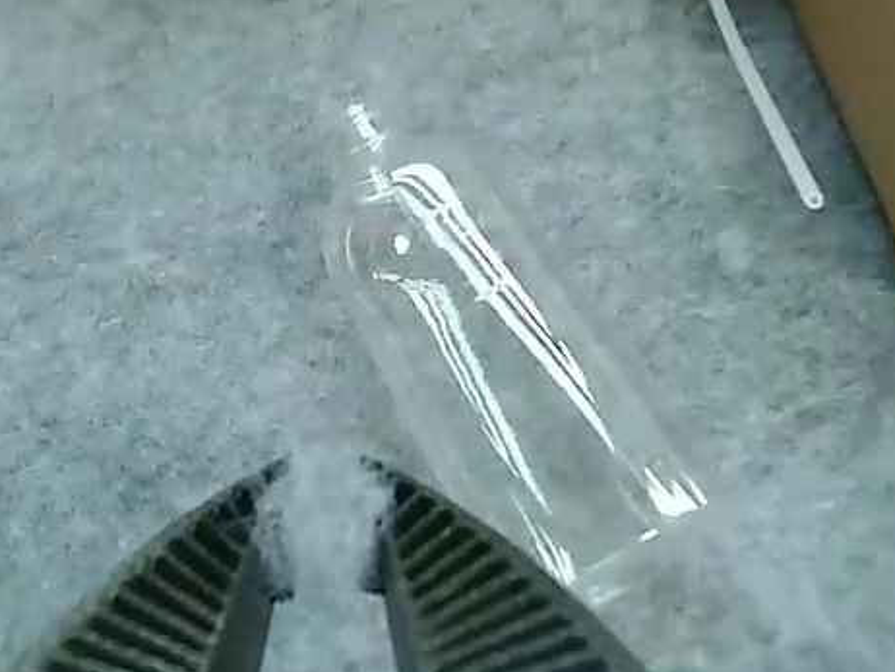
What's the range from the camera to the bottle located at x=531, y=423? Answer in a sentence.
The depth of the bottle located at x=531, y=423 is 18.8 cm.
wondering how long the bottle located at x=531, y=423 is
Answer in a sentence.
The estimate for the length of the bottle located at x=531, y=423 is 10.9 cm.
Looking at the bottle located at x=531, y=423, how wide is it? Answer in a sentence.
Side to side, the width of the bottle located at x=531, y=423 is about 4.7 cm.
